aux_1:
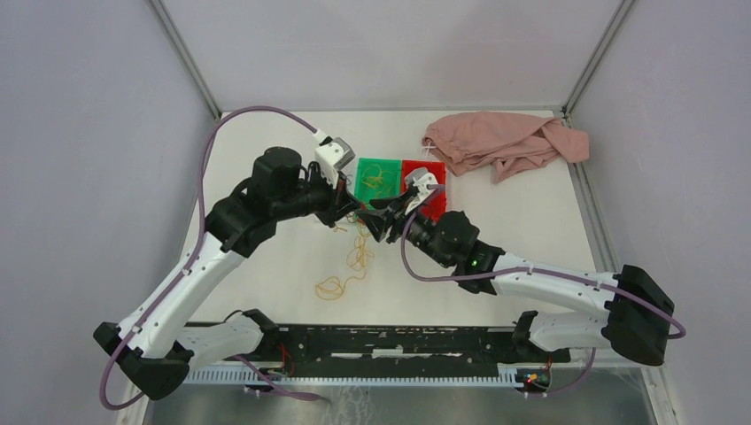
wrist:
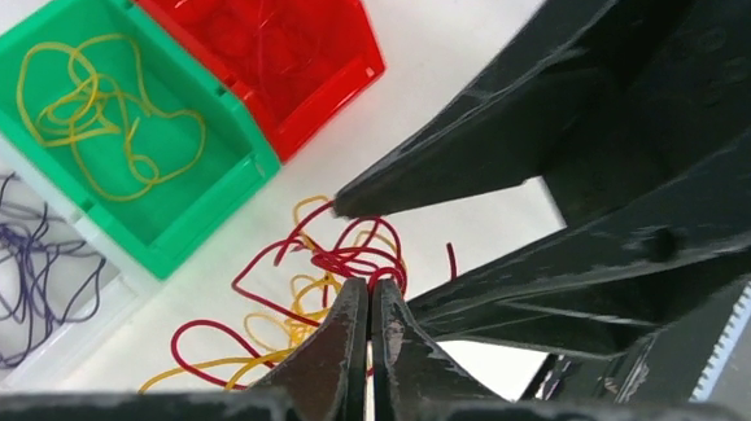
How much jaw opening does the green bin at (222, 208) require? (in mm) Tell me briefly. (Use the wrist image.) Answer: The green bin at (222, 208): about 119 mm.
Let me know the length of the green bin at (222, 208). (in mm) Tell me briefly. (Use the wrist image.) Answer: Somewhere around 182 mm.
